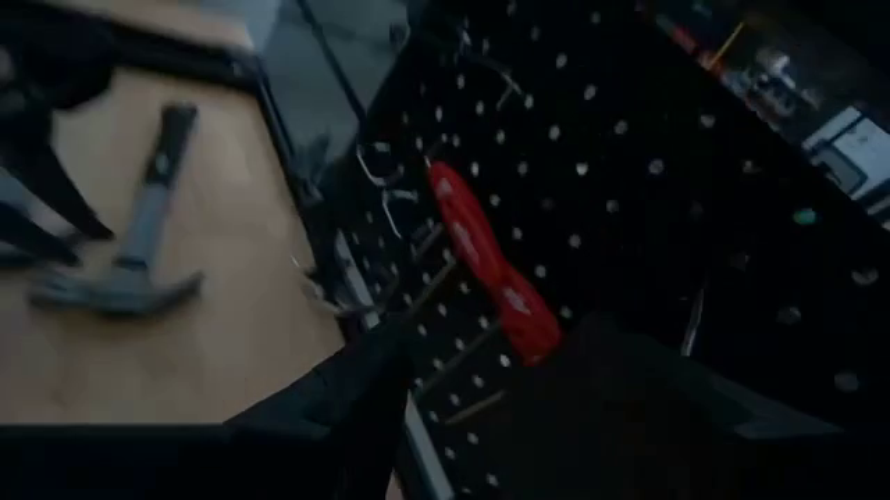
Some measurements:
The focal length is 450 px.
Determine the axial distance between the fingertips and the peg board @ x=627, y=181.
approximately 162 mm

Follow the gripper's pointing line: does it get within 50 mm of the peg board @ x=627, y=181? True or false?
false

